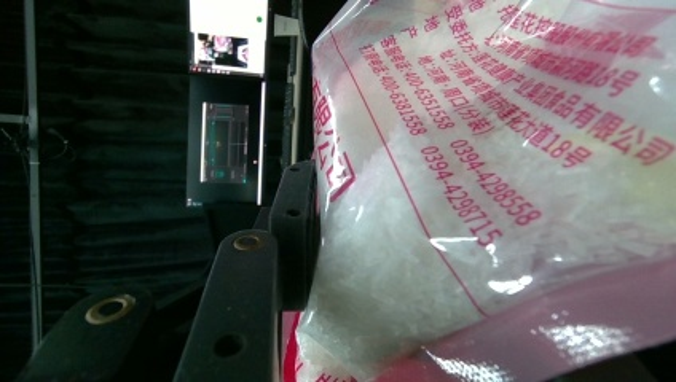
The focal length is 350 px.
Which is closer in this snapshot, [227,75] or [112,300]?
[112,300]

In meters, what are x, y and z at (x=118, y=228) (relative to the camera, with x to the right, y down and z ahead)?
(-1.271, 0.216, 1.996)

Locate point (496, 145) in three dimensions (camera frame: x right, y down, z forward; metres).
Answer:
(0.039, -0.011, 0.085)

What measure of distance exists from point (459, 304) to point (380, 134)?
0.048m

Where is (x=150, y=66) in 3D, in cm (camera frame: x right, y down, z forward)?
(-105.0, -70.4, 192.9)

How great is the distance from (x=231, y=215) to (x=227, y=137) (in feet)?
1.280

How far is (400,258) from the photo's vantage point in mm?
80

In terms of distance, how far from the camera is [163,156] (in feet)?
6.516

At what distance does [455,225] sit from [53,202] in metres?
2.483

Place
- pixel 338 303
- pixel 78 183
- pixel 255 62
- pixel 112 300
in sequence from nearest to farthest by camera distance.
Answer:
pixel 112 300
pixel 338 303
pixel 255 62
pixel 78 183

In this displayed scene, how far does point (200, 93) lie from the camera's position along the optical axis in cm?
166.3

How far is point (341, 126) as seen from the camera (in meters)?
0.108

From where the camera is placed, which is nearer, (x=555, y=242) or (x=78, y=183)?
(x=555, y=242)

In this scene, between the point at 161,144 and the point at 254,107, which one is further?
the point at 161,144

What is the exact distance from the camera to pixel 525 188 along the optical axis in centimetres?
7.6

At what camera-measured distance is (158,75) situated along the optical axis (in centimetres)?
193.9

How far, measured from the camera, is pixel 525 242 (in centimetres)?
7.1

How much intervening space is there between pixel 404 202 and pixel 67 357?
0.224ft

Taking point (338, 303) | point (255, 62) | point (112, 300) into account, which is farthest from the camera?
point (255, 62)

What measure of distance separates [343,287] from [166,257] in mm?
2245

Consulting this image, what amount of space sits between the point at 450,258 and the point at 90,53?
2415 mm

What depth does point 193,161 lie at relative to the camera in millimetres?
1687

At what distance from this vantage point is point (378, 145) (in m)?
0.095
